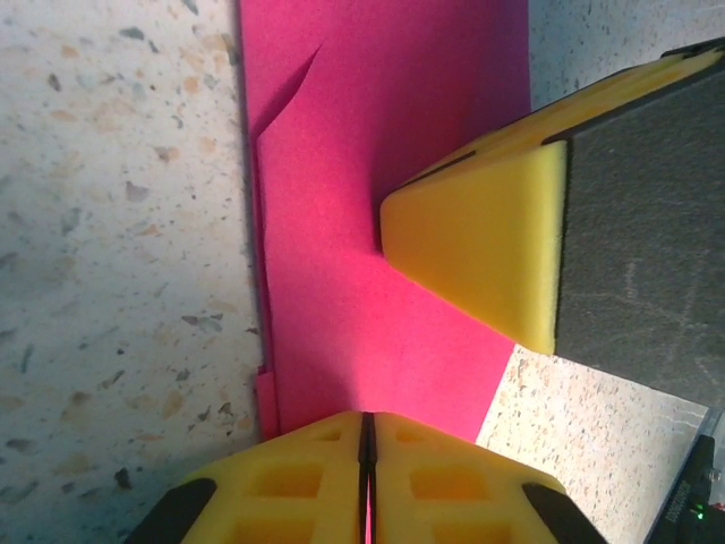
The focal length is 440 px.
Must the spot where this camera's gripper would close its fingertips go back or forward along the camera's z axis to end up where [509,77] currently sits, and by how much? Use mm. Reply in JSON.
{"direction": "forward", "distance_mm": 28}

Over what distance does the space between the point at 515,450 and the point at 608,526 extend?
0.139 m

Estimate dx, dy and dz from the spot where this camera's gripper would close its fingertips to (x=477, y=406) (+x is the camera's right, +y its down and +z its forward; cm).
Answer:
(3.2, 0.5, 3.5)

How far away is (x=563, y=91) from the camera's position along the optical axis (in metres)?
0.149

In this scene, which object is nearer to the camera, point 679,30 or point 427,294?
point 427,294

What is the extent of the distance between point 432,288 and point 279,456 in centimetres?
4.0

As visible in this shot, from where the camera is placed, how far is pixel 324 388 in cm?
8.9

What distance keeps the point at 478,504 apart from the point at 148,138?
0.069 m

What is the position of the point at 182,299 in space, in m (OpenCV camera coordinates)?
(-0.028, 0.004, 0.070)

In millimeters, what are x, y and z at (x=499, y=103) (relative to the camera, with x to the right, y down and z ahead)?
(37, -46, 119)

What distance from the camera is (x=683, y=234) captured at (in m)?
0.065

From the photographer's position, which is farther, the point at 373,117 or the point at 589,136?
the point at 373,117

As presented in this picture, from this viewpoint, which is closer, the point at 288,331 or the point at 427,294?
the point at 288,331

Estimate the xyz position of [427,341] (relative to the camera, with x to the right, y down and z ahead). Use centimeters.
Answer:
(1.6, 1.7, 10.9)

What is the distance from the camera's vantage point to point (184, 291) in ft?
0.228

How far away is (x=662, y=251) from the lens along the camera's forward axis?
66mm

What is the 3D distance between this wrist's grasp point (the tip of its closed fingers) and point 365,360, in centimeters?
1.5

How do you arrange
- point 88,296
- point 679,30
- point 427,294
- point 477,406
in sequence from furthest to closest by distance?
point 679,30 → point 477,406 → point 427,294 → point 88,296

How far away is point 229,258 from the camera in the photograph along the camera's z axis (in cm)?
7.4

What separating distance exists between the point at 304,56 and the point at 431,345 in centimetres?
7.1

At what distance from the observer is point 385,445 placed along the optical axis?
74 mm

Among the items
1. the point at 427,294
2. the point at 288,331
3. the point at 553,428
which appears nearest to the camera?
the point at 288,331

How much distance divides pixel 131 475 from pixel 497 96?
0.389 feet

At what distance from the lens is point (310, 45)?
0.079m

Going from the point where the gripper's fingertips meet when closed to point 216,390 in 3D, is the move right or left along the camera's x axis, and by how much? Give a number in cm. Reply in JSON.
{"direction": "left", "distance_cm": 2.6}

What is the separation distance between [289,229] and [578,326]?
5.2 centimetres

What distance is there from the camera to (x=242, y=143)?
2.89 inches
